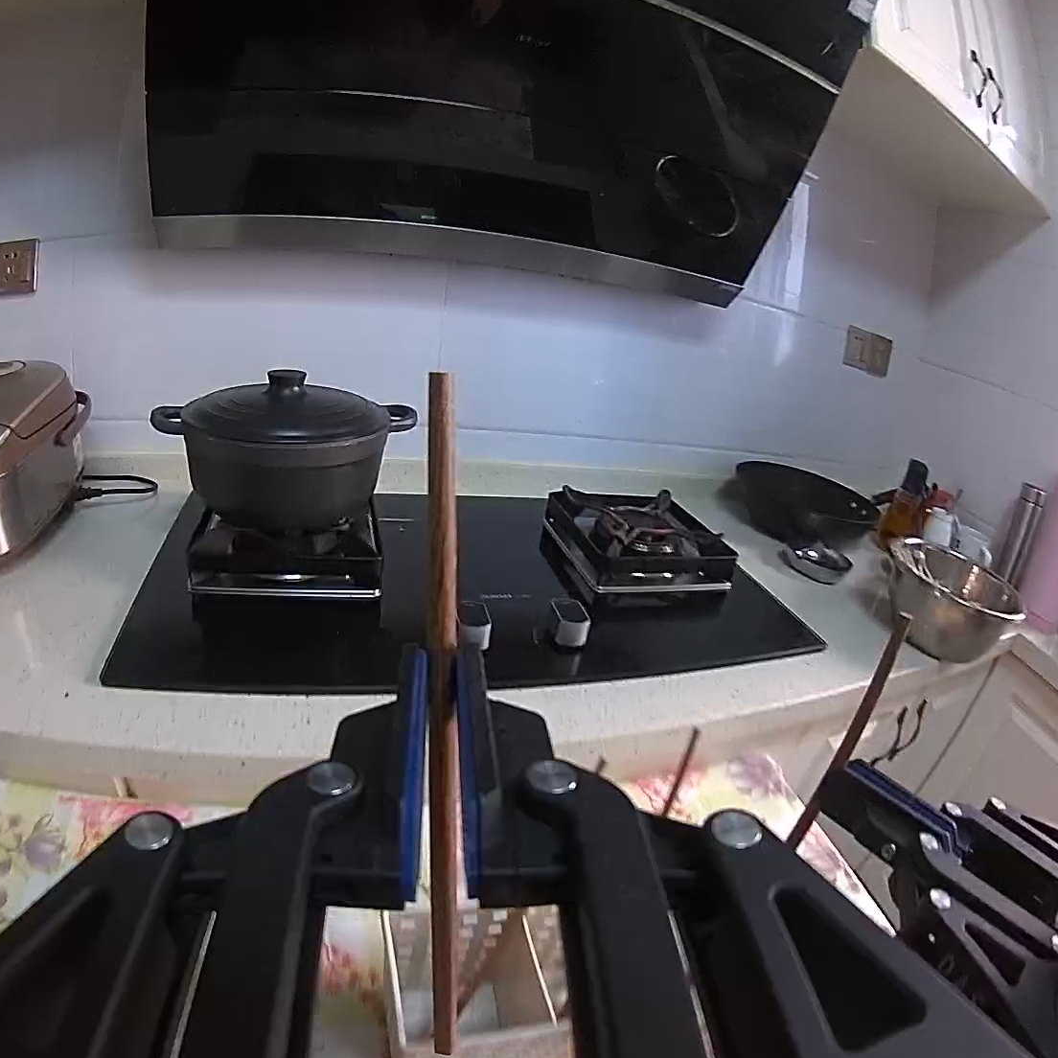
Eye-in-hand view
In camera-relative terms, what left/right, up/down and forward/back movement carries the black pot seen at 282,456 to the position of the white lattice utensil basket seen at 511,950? 19.2 cm to the right, then 30.5 cm down, then 28.0 cm back
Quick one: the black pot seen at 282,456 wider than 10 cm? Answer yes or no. Yes
